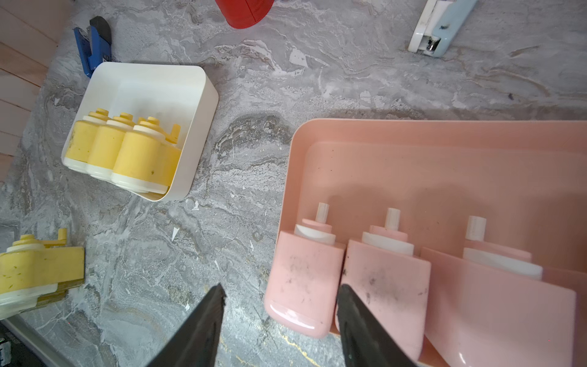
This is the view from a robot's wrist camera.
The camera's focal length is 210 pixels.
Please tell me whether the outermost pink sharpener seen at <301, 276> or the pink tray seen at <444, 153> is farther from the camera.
pink tray
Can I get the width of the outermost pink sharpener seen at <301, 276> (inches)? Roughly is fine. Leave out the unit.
2
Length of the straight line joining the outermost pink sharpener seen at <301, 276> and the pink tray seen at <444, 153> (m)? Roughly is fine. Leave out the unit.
0.19
